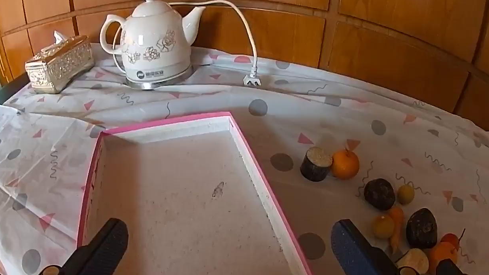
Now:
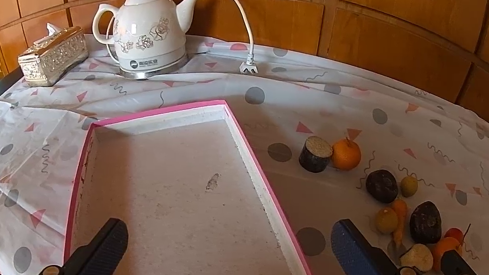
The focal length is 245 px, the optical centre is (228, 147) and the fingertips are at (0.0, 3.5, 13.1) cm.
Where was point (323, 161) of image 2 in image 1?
[323, 171]
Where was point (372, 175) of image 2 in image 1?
[370, 183]
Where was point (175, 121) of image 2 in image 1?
[181, 131]
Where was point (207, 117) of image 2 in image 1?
[213, 128]
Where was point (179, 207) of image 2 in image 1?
[186, 214]
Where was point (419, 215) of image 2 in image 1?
[415, 221]
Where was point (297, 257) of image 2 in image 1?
[299, 260]
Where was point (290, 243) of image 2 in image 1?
[292, 248]
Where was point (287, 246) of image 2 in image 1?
[289, 250]
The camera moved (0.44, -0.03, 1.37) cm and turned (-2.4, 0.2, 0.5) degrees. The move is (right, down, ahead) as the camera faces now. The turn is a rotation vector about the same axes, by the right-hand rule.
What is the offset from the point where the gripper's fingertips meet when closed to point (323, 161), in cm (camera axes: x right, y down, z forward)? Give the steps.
Match in image 1: (323, 171)
Lens distortion: small
Corrected for the turn = (323, 171) rotated by (2.4, -0.2, -0.5) degrees = (322, 160)
Parallax in x = 322 − 323 = -1 px, too small to triangulate
Estimated depth ≈ 26.1 cm
Right of the camera ≈ 10.6 cm
Down from the camera ≈ 1.5 cm
From the fingertips = (right, down, depth) − fingertips = (10.6, 1.5, 26.1) − (0.0, 3.5, 13.1) = (10.6, -2.0, 13.0) cm
Would the fingertips close on that exact spot? no
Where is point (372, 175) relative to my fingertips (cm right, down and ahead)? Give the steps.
Match in image 1: (370, 183)
Lens distortion: too large to triangulate
Estimated depth ≈ 25.0 cm
Right of the camera ≈ 16.9 cm
Down from the camera ≈ 3.2 cm
From the fingertips = (right, down, depth) − fingertips = (16.9, 3.2, 25.0) − (0.0, 3.5, 13.1) = (16.9, -0.3, 11.9) cm
Would the fingertips close on that exact spot? no
